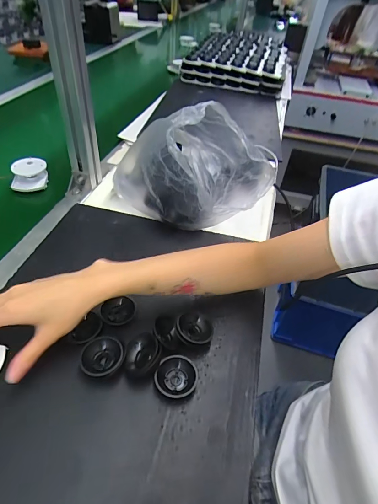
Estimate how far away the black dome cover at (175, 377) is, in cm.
36.7
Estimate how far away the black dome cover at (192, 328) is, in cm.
41.0
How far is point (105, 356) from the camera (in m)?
0.361
